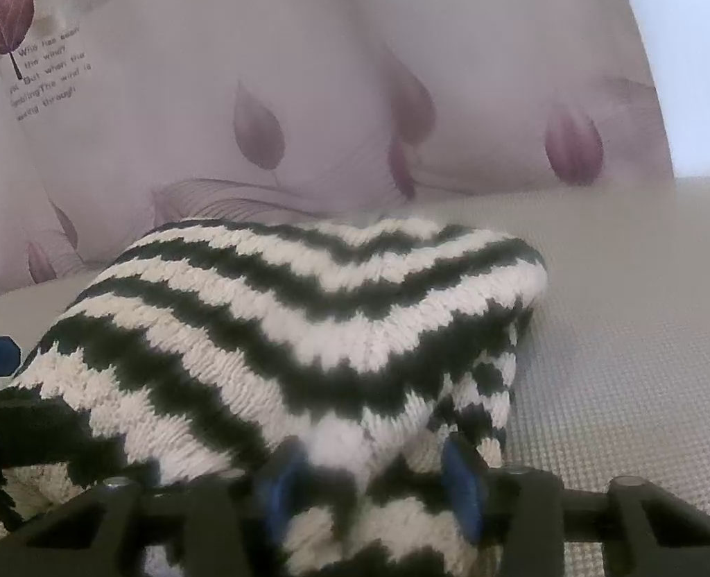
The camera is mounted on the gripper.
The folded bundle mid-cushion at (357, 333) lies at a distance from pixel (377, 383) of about 2.2 cm.
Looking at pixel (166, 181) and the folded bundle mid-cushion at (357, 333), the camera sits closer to the folded bundle mid-cushion at (357, 333).
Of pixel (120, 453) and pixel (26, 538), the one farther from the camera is pixel (120, 453).
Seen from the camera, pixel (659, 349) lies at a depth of 20.9 cm.
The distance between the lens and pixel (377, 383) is 14.9 cm.
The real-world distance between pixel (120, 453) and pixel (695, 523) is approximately 13.7 cm.
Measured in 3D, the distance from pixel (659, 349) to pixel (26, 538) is 24.0 cm.
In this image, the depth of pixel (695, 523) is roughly 6.4 cm.
